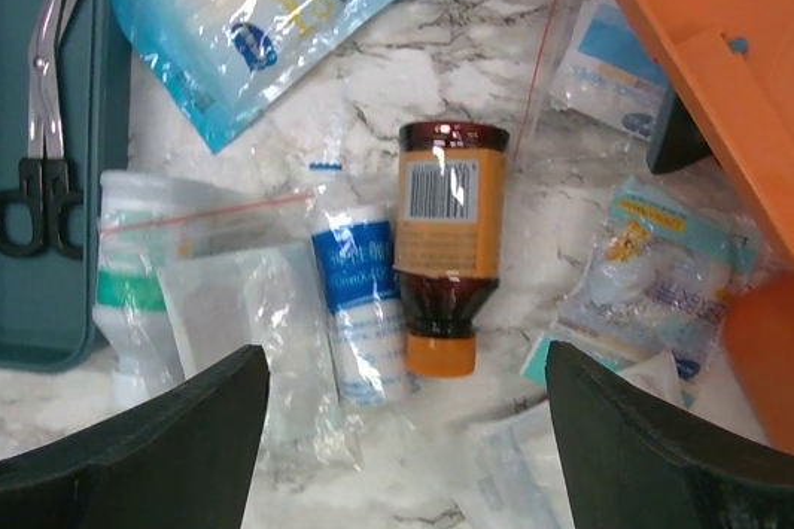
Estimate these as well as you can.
the depth at the blue packet at (231, 6)?
0.253 m
Measure the white bottle at (350, 234) for me, longest side.
0.085 m
Determine the physical width of the orange cap at (432, 356).
0.016 m
How long do you think the orange cap at (432, 356) is?
0.028 m
Width of the white bottle at (350, 234) please.
0.028 m
